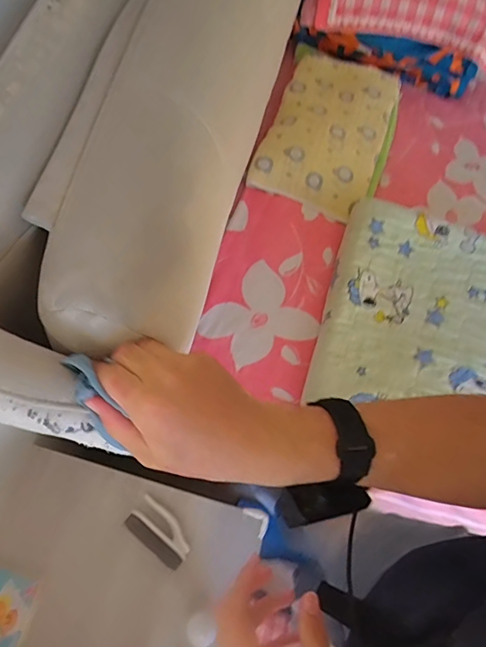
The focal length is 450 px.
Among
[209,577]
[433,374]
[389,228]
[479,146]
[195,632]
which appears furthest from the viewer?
[479,146]

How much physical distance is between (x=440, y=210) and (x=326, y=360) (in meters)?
0.487

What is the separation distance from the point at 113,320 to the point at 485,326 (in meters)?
0.816

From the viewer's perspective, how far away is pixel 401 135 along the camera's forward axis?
3.511 feet

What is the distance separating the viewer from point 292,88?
3.645 feet

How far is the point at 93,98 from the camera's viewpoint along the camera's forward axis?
0.423 metres

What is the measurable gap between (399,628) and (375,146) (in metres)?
0.931

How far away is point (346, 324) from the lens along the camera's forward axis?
904mm

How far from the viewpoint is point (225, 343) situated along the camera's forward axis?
89.9 cm

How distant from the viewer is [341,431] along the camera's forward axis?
13.16 inches

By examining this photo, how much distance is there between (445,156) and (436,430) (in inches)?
36.59

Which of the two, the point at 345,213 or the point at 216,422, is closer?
the point at 216,422

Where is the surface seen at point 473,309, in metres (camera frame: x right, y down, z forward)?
(0.462, -0.029, 0.934)

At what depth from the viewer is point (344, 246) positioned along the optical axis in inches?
37.45

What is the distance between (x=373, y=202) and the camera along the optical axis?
0.969m

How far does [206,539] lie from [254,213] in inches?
26.88

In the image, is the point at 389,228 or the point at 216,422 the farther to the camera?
the point at 389,228

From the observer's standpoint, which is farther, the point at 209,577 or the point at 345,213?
the point at 345,213

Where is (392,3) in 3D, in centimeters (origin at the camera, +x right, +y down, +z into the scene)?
(33.7, -72.3, 102.7)

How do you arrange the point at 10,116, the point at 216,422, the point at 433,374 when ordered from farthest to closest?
the point at 433,374 → the point at 10,116 → the point at 216,422

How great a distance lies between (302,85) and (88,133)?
0.847m

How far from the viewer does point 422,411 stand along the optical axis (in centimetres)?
34.9

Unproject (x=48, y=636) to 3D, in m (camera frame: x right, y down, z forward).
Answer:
(-0.327, 0.525, 0.743)
